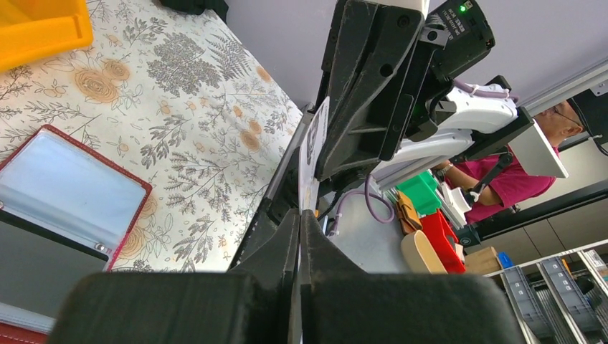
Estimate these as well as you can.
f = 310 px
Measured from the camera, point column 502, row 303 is 32 millimeters away.
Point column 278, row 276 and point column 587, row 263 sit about 4449 millimeters from each other.
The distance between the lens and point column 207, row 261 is 330 millimeters.
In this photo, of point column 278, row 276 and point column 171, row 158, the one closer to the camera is point column 278, row 276.
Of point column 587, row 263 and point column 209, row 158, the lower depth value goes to point column 209, row 158.
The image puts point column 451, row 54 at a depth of 260 millimeters.
